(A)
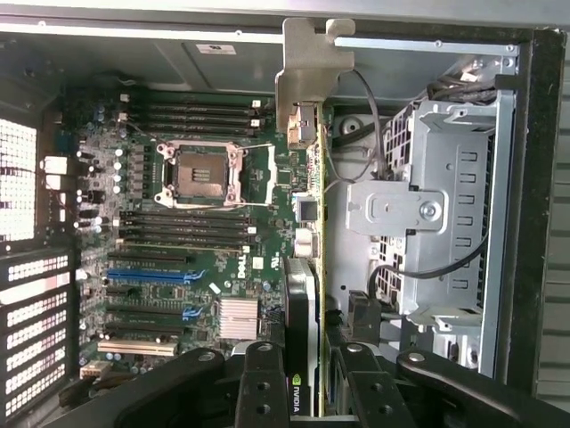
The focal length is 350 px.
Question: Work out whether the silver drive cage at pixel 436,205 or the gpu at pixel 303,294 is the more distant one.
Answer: silver drive cage

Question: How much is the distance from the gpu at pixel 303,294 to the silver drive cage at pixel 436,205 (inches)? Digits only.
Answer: 8.8

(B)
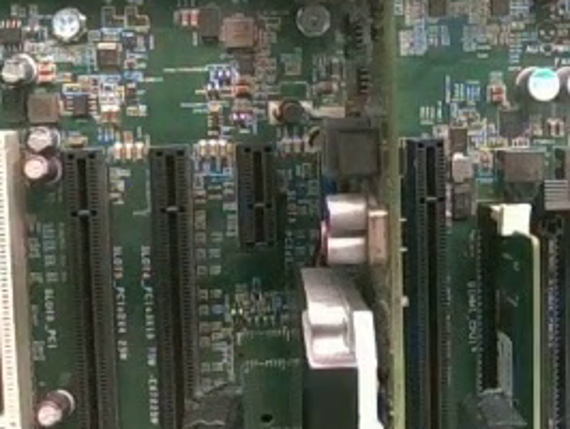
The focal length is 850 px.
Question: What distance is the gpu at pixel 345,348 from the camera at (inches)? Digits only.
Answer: 5.7

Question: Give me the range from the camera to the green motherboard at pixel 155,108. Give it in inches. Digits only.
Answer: 8.0

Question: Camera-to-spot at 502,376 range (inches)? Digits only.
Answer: 8.2

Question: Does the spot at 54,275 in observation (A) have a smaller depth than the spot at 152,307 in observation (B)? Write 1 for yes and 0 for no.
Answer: 0

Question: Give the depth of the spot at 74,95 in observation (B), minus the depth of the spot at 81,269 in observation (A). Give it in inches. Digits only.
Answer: -7.8

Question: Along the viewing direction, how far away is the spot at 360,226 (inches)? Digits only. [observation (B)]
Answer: 5.8

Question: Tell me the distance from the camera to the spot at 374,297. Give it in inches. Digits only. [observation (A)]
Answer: 14.4

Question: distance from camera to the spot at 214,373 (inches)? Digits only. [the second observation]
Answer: 8.4

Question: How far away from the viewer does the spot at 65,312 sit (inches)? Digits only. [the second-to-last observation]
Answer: 15.3

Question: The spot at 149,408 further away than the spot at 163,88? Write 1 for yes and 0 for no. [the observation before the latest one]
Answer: 0

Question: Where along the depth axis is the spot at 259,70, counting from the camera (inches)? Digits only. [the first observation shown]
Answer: 12.7

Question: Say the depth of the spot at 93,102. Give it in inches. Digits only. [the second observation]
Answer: 8.0

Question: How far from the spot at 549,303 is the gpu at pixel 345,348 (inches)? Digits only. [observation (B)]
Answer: 3.5

